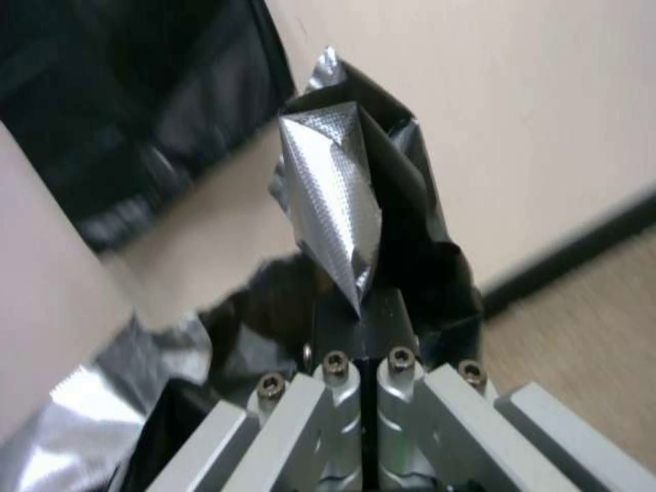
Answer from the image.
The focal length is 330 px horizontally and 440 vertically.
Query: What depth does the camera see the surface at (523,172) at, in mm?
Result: 516mm
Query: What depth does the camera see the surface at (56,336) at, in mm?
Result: 541mm
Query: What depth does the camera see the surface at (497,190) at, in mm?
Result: 524mm
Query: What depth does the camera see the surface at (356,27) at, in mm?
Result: 411mm
